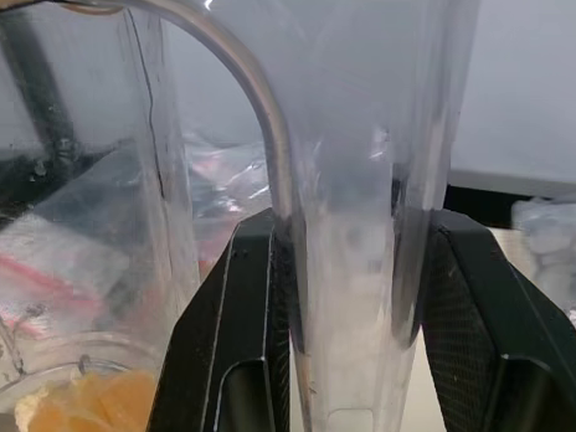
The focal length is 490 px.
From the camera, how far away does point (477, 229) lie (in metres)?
0.08

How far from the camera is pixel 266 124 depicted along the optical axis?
0.08m

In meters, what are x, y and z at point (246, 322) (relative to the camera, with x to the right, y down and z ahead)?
(-0.006, 0.014, 0.065)

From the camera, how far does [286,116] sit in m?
0.08

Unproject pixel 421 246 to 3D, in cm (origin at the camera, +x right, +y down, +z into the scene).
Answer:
(2.1, 0.5, 7.9)

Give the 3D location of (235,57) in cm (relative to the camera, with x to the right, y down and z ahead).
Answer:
(-0.8, -2.5, 7.6)

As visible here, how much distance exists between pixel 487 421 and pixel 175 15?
0.237 ft

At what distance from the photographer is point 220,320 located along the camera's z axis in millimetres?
65

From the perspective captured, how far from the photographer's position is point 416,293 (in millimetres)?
86

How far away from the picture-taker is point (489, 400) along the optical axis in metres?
0.06

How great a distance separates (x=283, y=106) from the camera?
3.04 inches

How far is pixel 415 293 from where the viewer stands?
3.38 inches

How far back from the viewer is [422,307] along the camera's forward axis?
8.8cm
